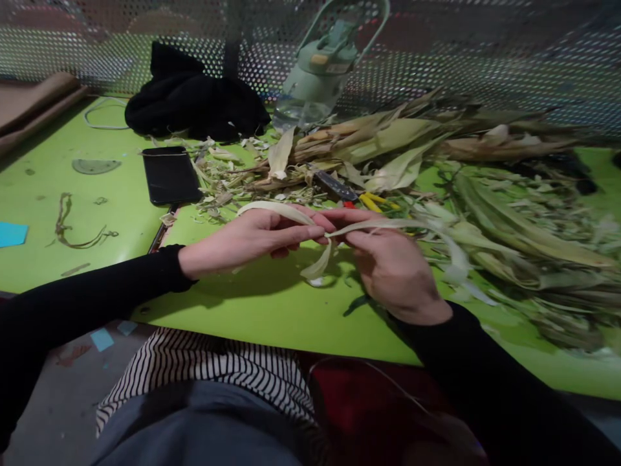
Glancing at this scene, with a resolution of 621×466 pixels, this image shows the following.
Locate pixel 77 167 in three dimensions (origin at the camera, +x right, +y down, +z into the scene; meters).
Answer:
(-0.377, -0.153, 0.225)

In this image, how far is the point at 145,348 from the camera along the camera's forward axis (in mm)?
349

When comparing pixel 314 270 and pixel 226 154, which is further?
pixel 226 154

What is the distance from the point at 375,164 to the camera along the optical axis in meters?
0.441

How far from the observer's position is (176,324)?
186 millimetres

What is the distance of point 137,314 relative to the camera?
173mm

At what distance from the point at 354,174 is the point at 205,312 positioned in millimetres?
342

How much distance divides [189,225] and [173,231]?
2.5 cm

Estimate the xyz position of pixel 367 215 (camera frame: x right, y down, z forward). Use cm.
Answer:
(4.4, -2.1, 22.0)

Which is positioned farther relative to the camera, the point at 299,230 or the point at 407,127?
the point at 407,127

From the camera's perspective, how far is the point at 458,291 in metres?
0.359

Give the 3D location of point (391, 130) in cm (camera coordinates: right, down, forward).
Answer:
(11.5, -21.4, 40.9)

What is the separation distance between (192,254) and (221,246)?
2.7 centimetres

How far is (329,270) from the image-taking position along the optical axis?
0.299 m

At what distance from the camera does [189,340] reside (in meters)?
0.392

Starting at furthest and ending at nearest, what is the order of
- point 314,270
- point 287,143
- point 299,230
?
1. point 287,143
2. point 314,270
3. point 299,230

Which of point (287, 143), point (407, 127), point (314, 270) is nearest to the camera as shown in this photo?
point (314, 270)

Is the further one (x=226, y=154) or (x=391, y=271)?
(x=226, y=154)

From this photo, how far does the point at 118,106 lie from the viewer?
334 mm

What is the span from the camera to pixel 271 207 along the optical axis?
0.197 meters

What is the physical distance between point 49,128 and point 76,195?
24.2cm

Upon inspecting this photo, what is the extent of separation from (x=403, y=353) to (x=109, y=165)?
52.8 cm

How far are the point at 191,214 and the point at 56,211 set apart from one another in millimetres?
201
